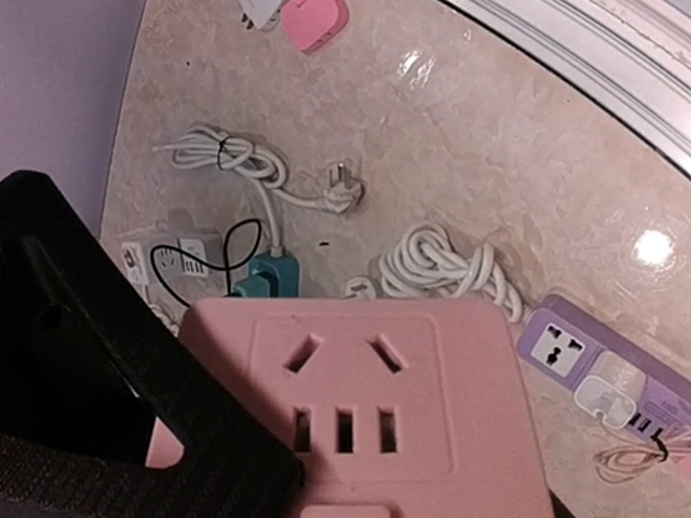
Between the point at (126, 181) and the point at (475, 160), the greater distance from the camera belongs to the point at (126, 181).
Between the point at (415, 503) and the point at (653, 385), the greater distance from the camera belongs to the point at (653, 385).
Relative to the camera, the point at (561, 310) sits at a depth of 37.3 centimeters.
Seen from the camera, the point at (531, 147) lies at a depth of 37.1 centimeters.
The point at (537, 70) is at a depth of 35.0 centimeters.
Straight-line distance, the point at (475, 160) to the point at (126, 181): 58.7 centimeters.
